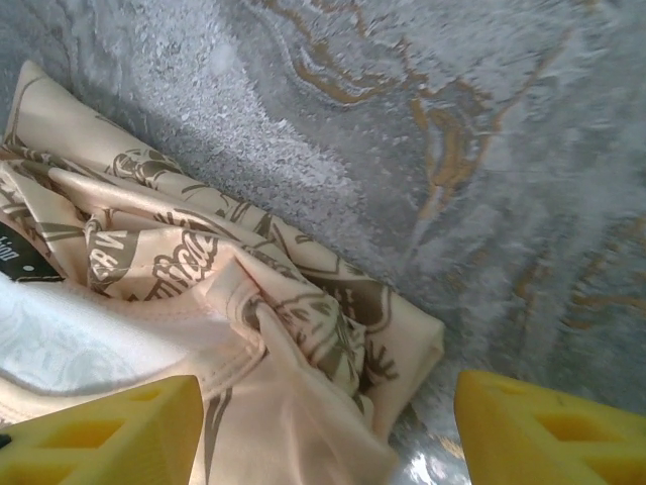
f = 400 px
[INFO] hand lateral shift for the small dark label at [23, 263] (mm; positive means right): -103
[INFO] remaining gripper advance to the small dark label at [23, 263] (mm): 48
